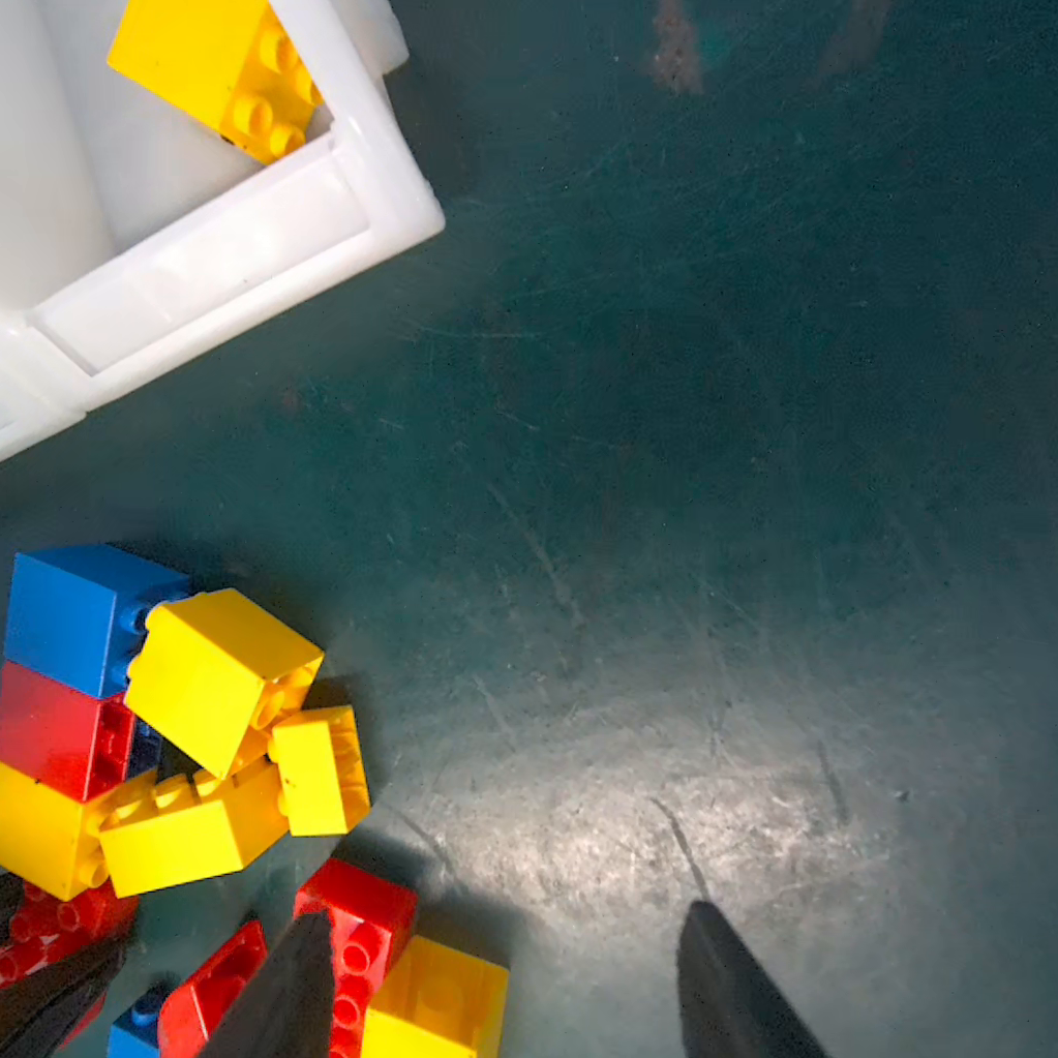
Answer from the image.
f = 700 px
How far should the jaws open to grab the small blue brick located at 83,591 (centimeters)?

4.5 cm

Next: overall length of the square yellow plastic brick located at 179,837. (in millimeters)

54 mm

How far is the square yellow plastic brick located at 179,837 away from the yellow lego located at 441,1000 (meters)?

0.087 m

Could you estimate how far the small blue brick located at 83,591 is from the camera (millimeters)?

205 mm

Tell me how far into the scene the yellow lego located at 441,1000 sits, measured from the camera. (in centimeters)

19.5 cm

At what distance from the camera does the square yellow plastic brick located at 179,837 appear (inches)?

8.0 in

